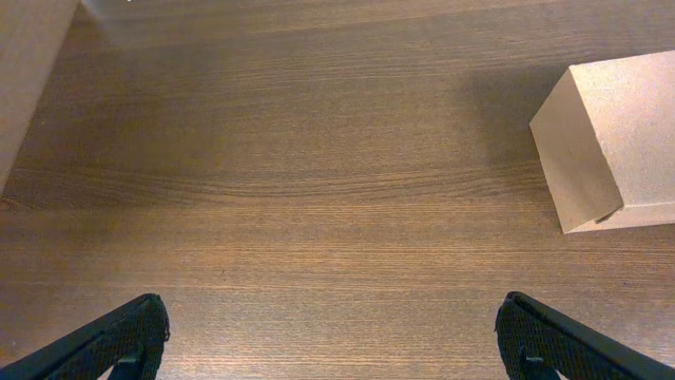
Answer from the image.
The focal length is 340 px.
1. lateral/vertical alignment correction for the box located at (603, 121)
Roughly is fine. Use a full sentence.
Along its own axes, the gripper should go toward the box located at (603, 121) by 22 cm to the right and 0 cm up.
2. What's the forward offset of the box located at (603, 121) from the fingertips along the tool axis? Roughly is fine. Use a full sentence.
Only counting the approach direction, the box located at (603, 121) is forward of the fingertip plane by 21 cm.
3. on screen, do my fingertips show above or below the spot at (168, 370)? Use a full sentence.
In the picture, the fingertips are above the spot at (168, 370).
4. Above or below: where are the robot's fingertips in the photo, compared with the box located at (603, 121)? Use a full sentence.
In the photo, the robot's fingertips are below the box located at (603, 121).
